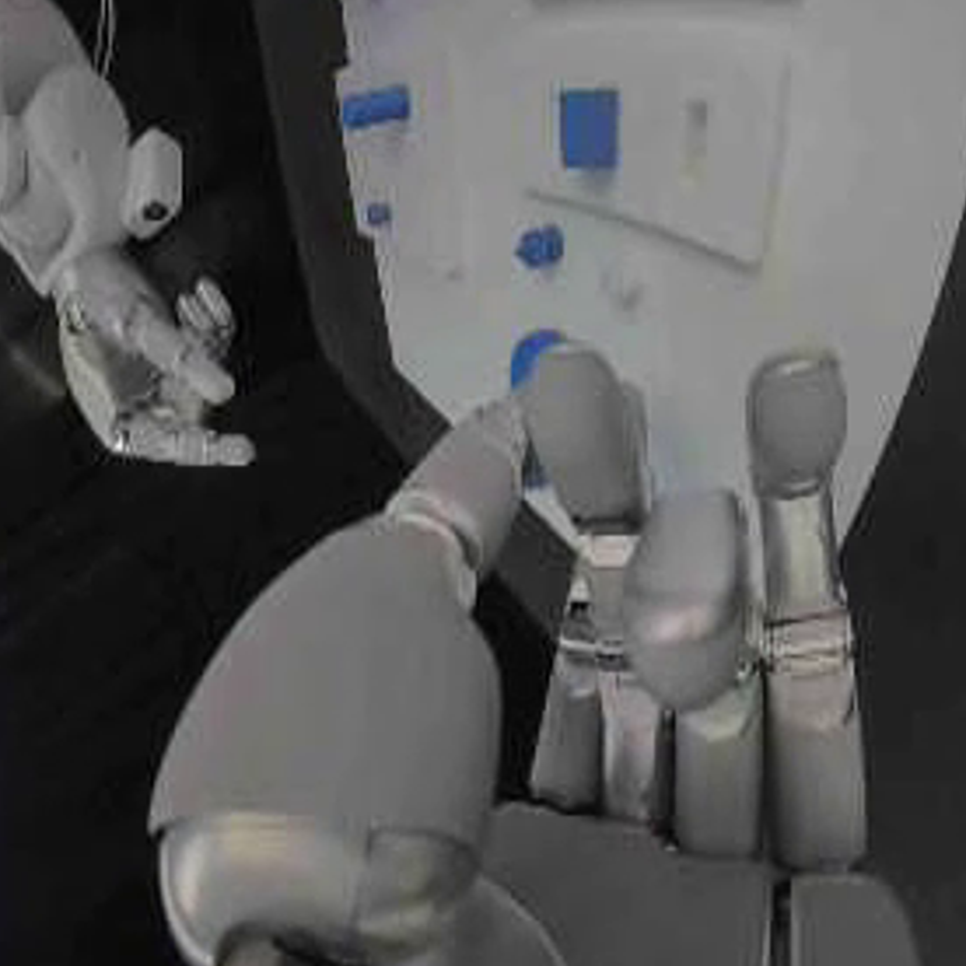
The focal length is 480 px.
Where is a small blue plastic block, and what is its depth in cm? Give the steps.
Location: (589, 117)
Edge pixels: (589, 89), (589, 166)
Size in the image = 166 − 89 = 77 px
Real size ≈ 2.1 cm
Depth = focal length × real size / size in the image = 480 × 2.1 / 77 = 13.1 cm
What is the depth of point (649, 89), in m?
0.12
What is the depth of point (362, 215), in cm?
32.4
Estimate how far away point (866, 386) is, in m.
0.12
